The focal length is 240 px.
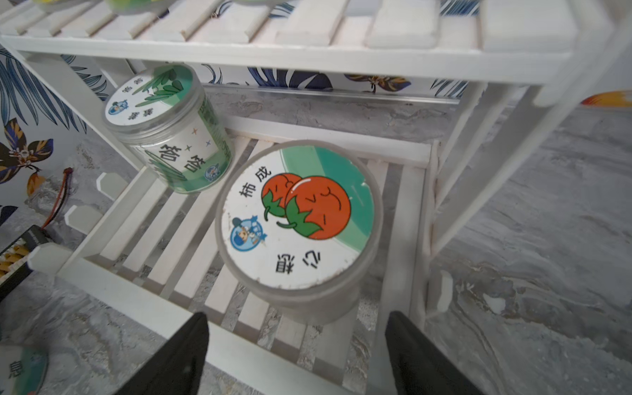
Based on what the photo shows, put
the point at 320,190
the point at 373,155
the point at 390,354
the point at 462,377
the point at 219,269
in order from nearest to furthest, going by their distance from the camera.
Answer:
the point at 462,377
the point at 390,354
the point at 320,190
the point at 219,269
the point at 373,155

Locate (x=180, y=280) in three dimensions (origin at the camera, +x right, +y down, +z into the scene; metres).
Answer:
(-0.110, 0.062, 0.185)

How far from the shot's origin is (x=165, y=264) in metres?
0.197

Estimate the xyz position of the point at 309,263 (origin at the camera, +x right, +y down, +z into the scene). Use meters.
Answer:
(-0.003, 0.027, 0.106)

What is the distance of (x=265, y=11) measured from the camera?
93 mm

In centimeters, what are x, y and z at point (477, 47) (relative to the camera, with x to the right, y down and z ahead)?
(4.6, -4.1, 7.1)

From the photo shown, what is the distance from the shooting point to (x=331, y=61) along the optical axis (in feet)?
0.273

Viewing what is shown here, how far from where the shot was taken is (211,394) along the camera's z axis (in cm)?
26.1

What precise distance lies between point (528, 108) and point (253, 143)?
234mm

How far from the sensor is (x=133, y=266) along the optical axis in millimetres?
196

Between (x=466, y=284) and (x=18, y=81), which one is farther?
(x=18, y=81)

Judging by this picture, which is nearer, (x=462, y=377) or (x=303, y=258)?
(x=462, y=377)

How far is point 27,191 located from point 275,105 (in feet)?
1.870

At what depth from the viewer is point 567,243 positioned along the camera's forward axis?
1.034ft

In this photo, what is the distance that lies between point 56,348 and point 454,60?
0.497 metres

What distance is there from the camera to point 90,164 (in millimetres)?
464

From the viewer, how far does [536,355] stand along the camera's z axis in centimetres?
26.6

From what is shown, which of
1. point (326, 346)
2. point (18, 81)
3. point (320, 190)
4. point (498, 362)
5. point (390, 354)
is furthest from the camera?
point (18, 81)

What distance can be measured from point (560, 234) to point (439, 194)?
0.254 metres

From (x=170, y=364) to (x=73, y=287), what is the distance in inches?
16.77

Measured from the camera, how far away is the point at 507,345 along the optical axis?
27.1 centimetres

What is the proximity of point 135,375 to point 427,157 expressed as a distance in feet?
0.768

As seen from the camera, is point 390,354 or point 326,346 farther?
point 326,346
